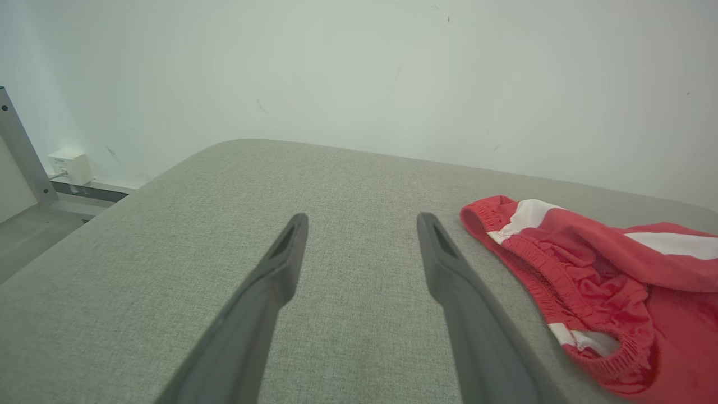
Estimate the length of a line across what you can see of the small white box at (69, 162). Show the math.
Physical size ~ 11.8 cm
Opposite edges: (63, 148), (80, 184)
Size in pixels = sqrt((80 - 63)**2 + (184 - 148)**2) = 40 px
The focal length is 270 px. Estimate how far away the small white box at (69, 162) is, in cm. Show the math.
Depth = focal length * physical size / size in pixels = 270 * 11.8 / 40 = 79.7 cm
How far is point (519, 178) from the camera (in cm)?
47.3
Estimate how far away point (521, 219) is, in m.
0.279
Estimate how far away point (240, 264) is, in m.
0.245
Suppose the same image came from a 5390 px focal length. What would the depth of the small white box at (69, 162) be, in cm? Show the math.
Depth = focal length * physical size / size in pixels = 5390 * 11.8 / 40 = 1590.1 cm
